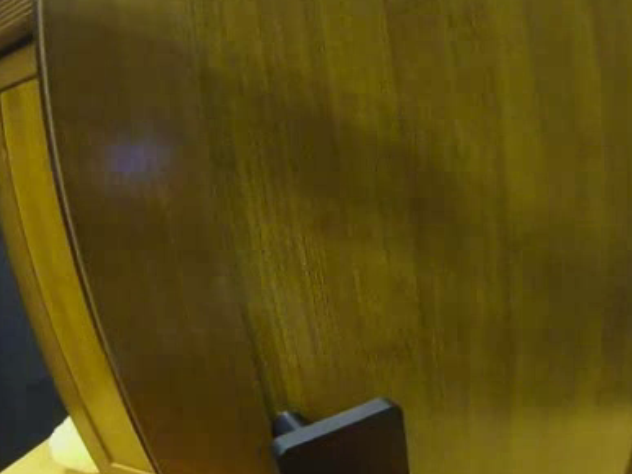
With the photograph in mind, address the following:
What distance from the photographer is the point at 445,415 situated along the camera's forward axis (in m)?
0.148

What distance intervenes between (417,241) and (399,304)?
2.0 centimetres

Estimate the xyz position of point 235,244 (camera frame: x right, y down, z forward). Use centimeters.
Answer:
(-1.8, 0.2, 11.5)

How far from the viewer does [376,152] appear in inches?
4.94

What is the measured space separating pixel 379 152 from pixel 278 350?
0.196 ft

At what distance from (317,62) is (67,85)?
5.6 cm

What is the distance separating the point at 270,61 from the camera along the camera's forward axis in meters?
0.112

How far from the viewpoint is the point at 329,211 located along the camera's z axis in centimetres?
12.3

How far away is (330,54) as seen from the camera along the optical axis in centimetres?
11.7

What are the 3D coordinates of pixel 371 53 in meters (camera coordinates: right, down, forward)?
(0.013, -0.051, 0.121)

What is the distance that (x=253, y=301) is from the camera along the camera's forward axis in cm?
11.8

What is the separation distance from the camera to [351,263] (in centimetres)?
12.7

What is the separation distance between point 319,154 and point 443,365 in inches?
3.05

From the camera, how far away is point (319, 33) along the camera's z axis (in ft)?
0.378

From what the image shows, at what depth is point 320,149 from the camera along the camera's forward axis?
120mm

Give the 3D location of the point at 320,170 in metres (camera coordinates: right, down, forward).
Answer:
(0.001, -0.018, 0.121)
